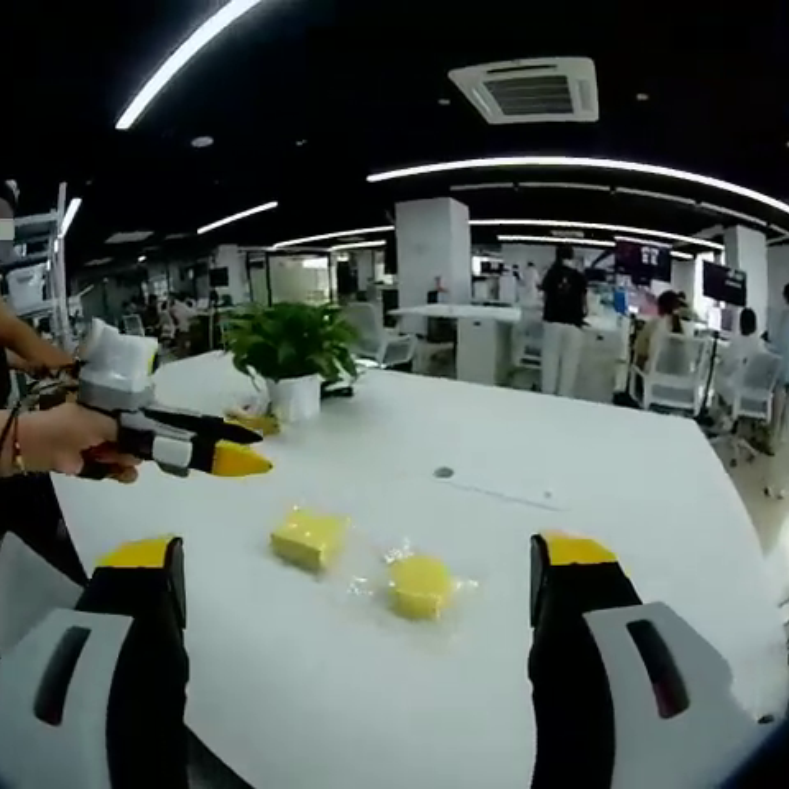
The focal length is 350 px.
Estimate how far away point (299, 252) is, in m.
5.515
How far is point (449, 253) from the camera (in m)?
5.200
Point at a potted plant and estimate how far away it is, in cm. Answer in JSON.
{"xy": [291, 344], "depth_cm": 80.6}
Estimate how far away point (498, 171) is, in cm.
399.1
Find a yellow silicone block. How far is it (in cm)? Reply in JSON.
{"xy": [423, 587], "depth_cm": 34.6}
